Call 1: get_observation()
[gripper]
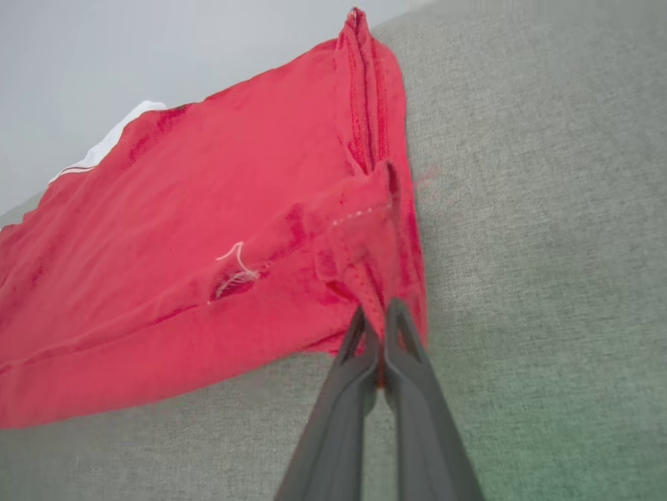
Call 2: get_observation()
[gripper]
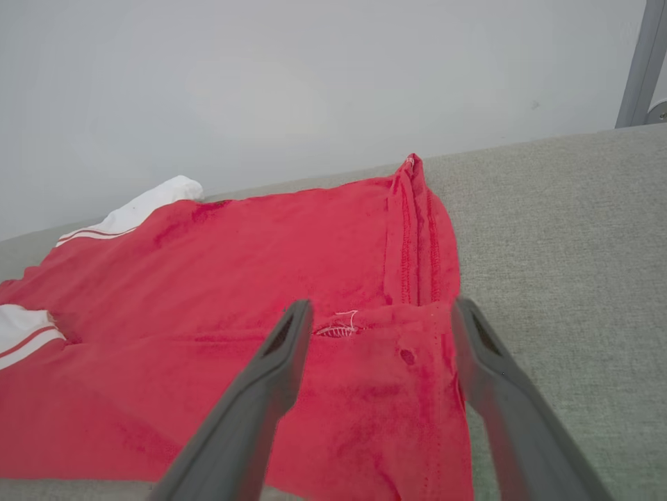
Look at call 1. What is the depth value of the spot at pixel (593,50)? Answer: 162 millimeters.
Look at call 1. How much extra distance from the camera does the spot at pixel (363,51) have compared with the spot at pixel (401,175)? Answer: 57 millimeters.
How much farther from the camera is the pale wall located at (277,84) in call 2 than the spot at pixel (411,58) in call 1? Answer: 219 millimeters.
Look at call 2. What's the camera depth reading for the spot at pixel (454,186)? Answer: 267 millimeters.
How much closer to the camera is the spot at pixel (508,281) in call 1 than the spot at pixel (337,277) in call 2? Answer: 102 millimeters.
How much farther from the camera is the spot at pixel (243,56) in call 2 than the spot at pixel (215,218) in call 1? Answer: 205 millimeters.
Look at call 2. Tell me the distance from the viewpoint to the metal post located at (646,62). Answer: 358 millimeters.
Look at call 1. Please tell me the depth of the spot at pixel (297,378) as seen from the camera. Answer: 156 millimeters.
